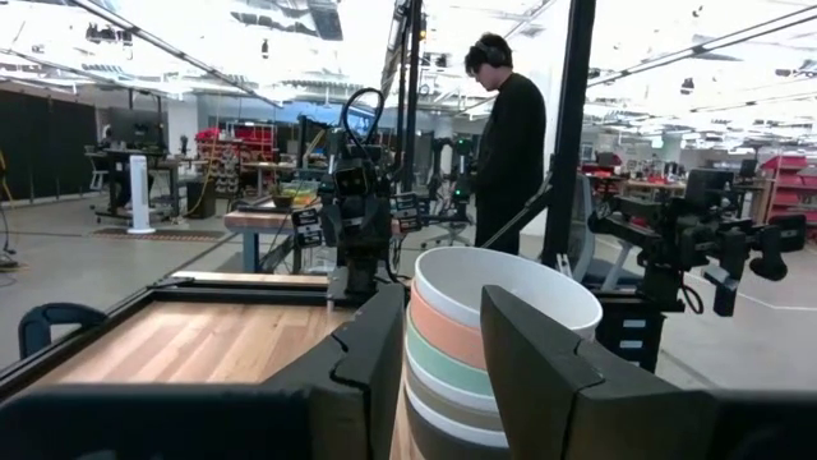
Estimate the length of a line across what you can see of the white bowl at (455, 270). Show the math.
Physical size: about 14.8 cm
Opposite edges: (416, 282), (596, 299)
Size in the image = sqrt((596 - 416)^2 + (299 - 282)^2) = 181 px
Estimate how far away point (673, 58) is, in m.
4.706
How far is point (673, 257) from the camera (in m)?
0.816
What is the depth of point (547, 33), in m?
4.707
